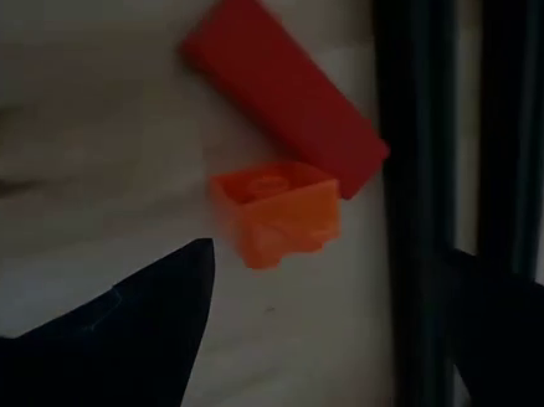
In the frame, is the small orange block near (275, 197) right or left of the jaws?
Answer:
Left
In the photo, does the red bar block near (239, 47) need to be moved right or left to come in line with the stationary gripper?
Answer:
Right
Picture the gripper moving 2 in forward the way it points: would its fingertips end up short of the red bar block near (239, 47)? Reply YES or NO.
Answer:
NO
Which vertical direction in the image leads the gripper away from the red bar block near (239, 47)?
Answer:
Down
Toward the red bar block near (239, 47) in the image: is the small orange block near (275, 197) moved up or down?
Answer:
Up
